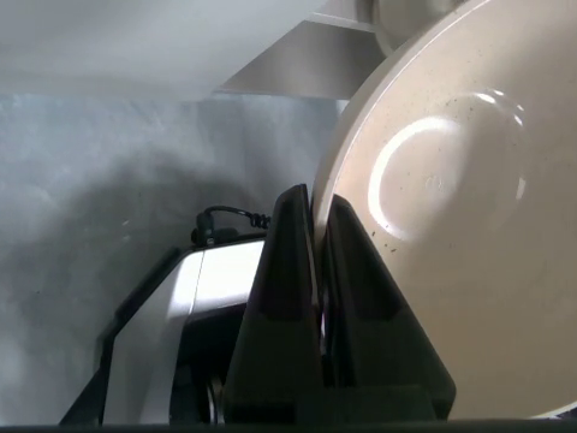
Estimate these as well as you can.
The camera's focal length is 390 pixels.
Where along the depth axis is the point at (x=125, y=381), counting from the camera?
[A] 977 millimeters
[B] 141 millimeters
[C] 269 millimeters
[D] 512 millimeters
=> D
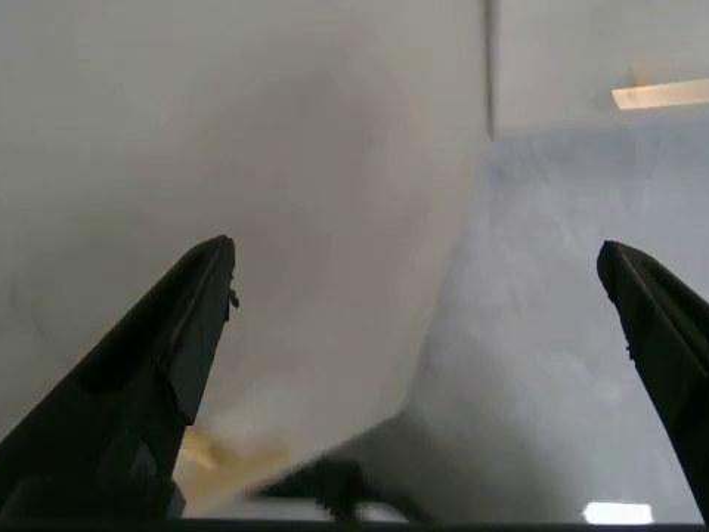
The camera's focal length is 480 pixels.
Where along the depth axis is the point at (x=573, y=231), counting from the camera?
[A] 716 millimeters
[B] 1569 millimeters
=> A
